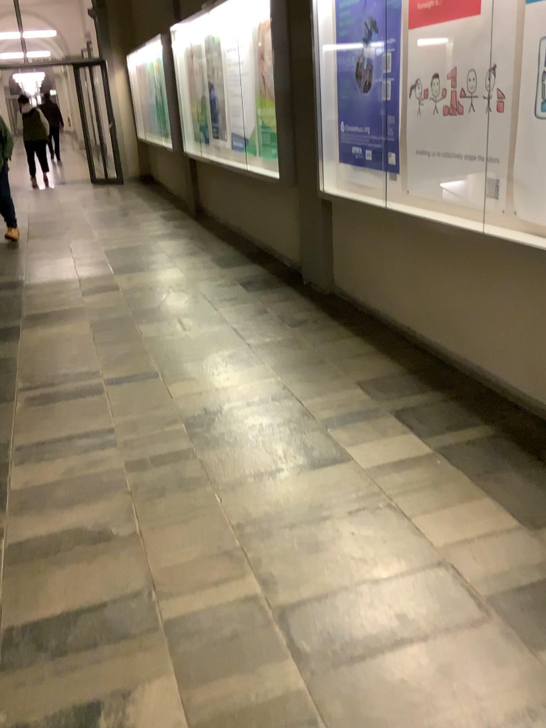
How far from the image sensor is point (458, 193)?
3137 millimetres

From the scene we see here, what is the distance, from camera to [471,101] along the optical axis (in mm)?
2912

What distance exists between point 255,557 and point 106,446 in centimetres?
106

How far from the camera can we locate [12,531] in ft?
7.85

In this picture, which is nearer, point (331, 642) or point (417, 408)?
point (331, 642)

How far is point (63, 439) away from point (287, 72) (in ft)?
10.1

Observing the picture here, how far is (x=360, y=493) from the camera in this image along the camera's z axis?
250 cm

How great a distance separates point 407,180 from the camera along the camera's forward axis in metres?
3.55

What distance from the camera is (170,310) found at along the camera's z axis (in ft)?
15.4

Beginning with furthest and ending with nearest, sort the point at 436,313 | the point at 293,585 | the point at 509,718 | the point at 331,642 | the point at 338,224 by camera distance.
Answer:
the point at 338,224 → the point at 436,313 → the point at 293,585 → the point at 331,642 → the point at 509,718

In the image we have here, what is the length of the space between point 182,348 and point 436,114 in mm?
1898

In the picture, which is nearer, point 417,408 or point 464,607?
point 464,607

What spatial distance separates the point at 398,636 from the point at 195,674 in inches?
21.6

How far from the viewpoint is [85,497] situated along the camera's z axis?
2578mm

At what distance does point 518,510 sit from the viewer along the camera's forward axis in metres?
2.35

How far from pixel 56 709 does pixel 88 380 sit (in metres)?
2.18

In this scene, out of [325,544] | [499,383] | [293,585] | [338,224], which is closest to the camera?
[293,585]

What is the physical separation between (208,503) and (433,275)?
1848 mm

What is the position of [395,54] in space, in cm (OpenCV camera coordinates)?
(64, -162, 349)

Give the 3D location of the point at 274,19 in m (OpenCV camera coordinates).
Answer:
(0.01, -2.48, 4.78)

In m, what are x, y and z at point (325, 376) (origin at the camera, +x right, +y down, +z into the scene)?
(0.28, 0.07, 3.54)

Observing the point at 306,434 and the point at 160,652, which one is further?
the point at 306,434

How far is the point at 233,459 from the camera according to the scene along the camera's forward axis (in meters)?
2.79
